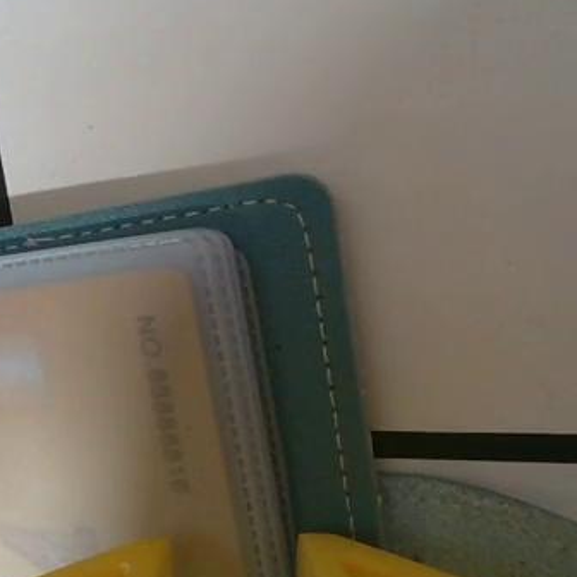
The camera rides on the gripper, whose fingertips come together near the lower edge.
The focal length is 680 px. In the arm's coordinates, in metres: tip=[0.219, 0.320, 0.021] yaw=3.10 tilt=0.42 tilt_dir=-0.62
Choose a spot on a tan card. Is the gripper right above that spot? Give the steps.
Tan card: pixel (48, 418)
Where the gripper would land: (236, 568)
Offset right in the image ≈ -0.027 m
Offset up in the image ≈ 0.020 m
Image right, in the arm's axes = (cos(yaw), sin(yaw)) = (cos(3.10), sin(3.10)) = (-0.999, 0.042)
Image up, in the arm's axes = (-sin(yaw), cos(yaw)) = (-0.042, -0.999)
Move = offset right × image right + offset up × image up = -0.027 × (-0.999, 0.042) + 0.020 × (-0.042, -0.999) = (0.026, -0.021) m
New position = tip + move = (0.219, 0.320) + (0.026, -0.021) = (0.245, 0.299) m
Distance to move = √(0.026² + (-0.021)²) = 0.033 m
Lined up (within 0.02 m)? 0.033 ≥ 0.02, so no
